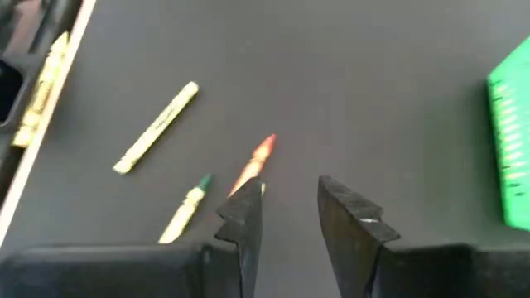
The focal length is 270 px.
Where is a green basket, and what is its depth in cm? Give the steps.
Position in the image: (508, 79)
Edge pixels: (508, 56), (508, 224)
Apparent size = 224 - 56 = 168 px
Actual size ≈ 12.7 cm
Depth = focal length · actual size / apparent size = 270 · 12.7 / 168 = 20.4 cm
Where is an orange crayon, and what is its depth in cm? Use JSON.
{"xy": [263, 150], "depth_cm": 18.9}
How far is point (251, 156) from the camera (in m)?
0.195
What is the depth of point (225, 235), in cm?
6.5
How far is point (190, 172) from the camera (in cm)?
18.8
